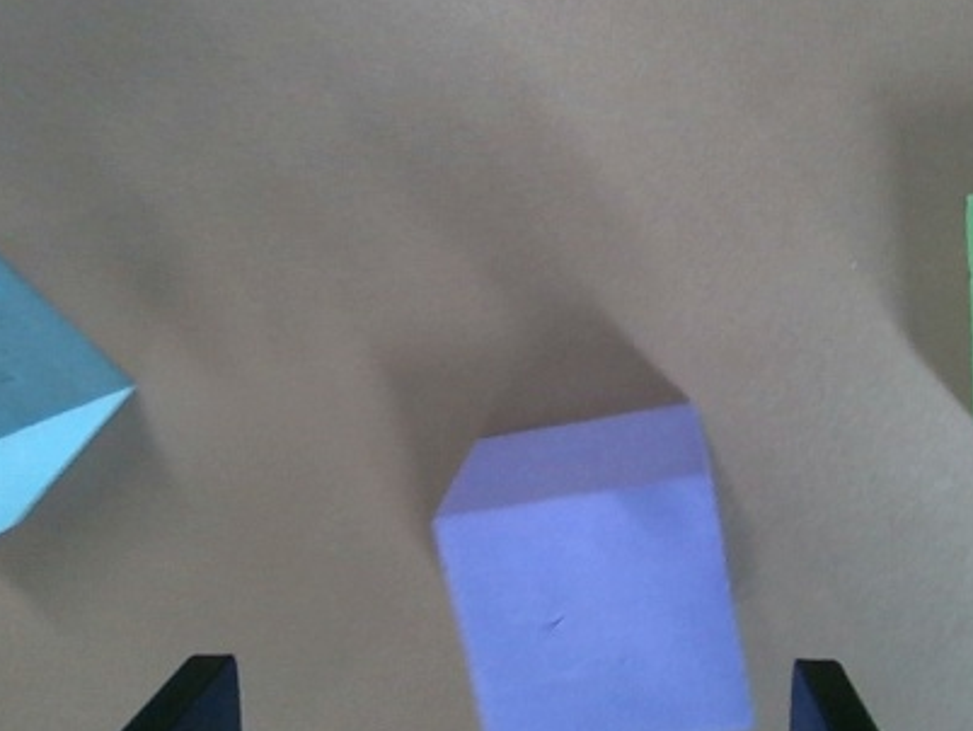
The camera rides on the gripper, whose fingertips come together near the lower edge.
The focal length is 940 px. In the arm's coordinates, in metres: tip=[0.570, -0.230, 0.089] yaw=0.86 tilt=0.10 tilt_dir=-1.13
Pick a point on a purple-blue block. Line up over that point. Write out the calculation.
Purple-blue block: pixel (579, 531)
Where the gripper would land: (534, 611)
Gap right in the picture ≈ 0.011 m
Gap up in the picture ≈ 0.018 m
Picture right, in the arm's axes = (cos(yaw), sin(yaw)) = (cos(0.86), sin(0.86)) = (0.652, 0.758)
Picture up, in the arm's axes = (-sin(yaw), cos(yaw)) = (-0.758, 0.652)
Move = gap right × picture right + gap up × picture up = 0.011 × (0.652, 0.758) + 0.018 × (-0.758, 0.652) = (-0.006, 0.020) m
New position = tip + move = (0.570, -0.230) + (-0.006, 0.020) = (0.564, -0.210) m
Length of the move = √((-0.006)² + 0.020²) = 0.021 m
Lined up before the move (within 0.02 m)? 0.021 ≥ 0.02, so no
